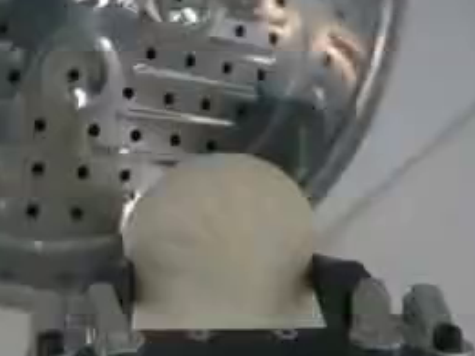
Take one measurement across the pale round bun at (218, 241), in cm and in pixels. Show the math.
Physical span ≈ 6.6 cm
Edges: (125, 241), (315, 241)
Span in pixels = 315 − 125 = 190 px
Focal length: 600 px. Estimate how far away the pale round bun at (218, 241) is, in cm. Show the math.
Distance = focal length × physical span / span in pixels = 600 × 6.6 / 190 = 20.8 cm
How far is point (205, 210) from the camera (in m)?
0.201
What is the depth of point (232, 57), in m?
0.347
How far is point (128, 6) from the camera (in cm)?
31.5
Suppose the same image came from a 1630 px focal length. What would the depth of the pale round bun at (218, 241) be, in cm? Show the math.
Distance = focal length × physical span / span in pixels = 1630 × 6.6 / 190 = 56.6 cm
